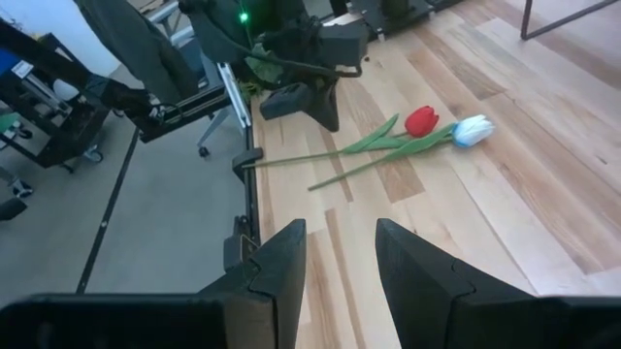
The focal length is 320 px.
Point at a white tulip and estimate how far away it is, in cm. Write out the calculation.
Position in the image: (473, 129)
Edge pixels: (466, 118), (477, 142)
Span in the image = √((477 − 466)² + (142 − 118)²) = 26 px
Physical span ≈ 3.4 cm
Depth = focal length × physical span ÷ span in the image = 320 × 3.4 ÷ 26 = 41.8 cm
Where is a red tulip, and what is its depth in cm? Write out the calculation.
Position in the image: (421, 121)
Edge pixels: (408, 132), (434, 113)
Span in the image = √((434 − 408)² + (132 − 113)²) = 32 px
Physical span ≈ 4.5 cm
Depth = focal length × physical span ÷ span in the image = 320 × 4.5 ÷ 32 = 45.0 cm
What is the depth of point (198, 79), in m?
1.703
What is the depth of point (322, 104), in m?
0.400
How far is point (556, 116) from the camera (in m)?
0.397
